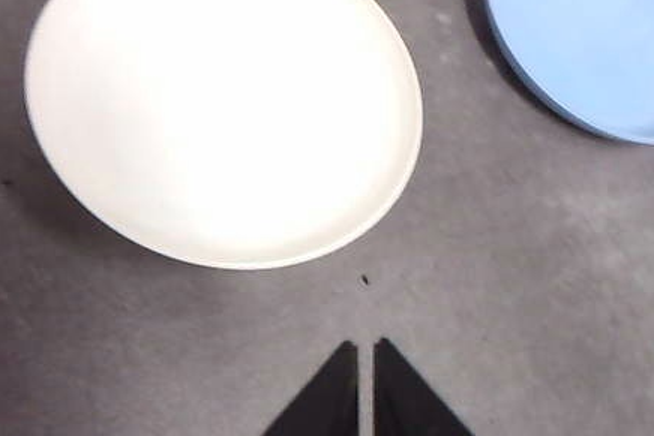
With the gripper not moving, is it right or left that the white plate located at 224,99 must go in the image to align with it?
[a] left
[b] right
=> [b] right
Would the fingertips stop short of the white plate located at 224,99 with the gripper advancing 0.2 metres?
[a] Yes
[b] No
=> [a] Yes
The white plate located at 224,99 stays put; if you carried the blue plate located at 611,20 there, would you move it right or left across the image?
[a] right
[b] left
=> [b] left
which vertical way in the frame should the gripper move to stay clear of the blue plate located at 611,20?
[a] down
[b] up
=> [a] down
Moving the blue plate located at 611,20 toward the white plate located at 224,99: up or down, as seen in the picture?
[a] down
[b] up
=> [a] down
